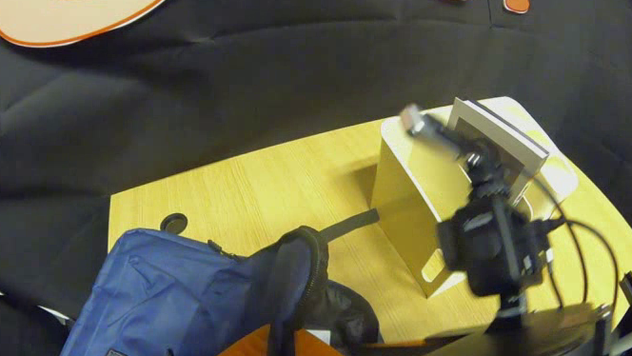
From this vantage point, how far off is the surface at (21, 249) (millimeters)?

~396 millimeters

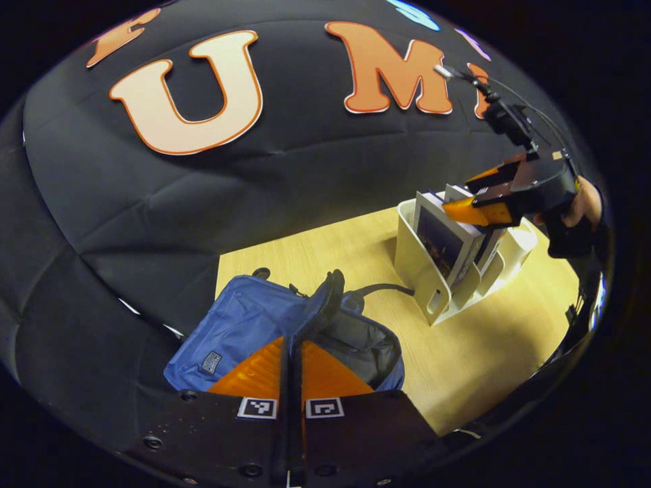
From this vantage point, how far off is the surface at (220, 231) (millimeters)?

~614 millimeters

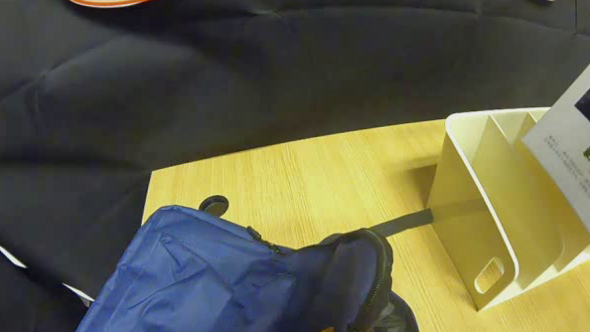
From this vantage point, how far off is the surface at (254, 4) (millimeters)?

~387 millimeters

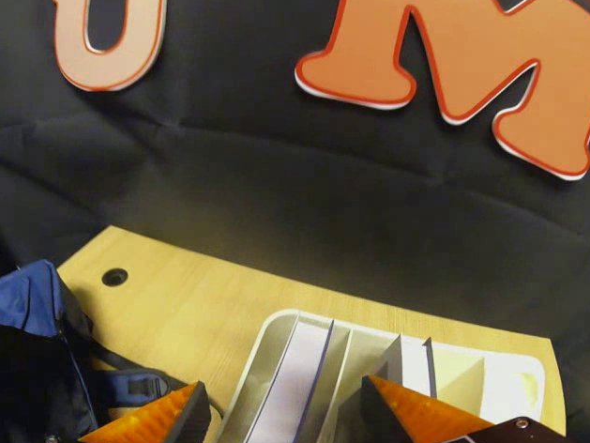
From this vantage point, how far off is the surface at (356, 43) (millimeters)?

~242 millimeters

